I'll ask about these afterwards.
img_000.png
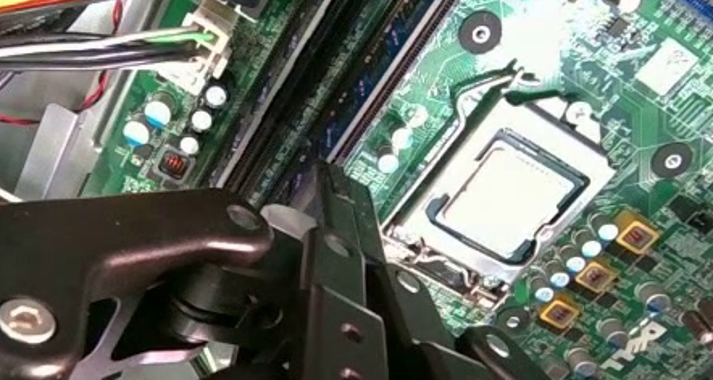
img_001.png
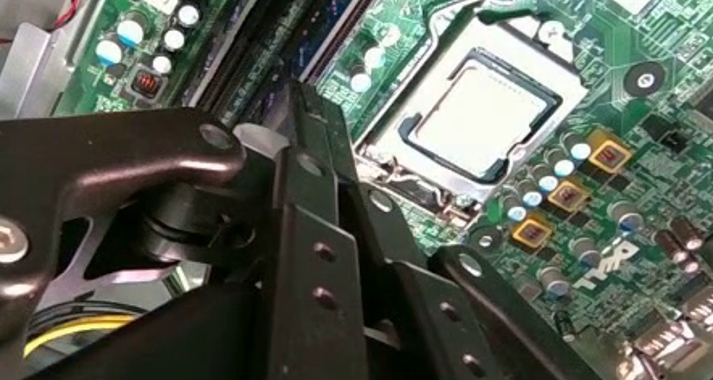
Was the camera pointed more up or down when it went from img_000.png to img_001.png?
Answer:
Down
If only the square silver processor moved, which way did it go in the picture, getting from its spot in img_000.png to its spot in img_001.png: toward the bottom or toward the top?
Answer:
Toward the top
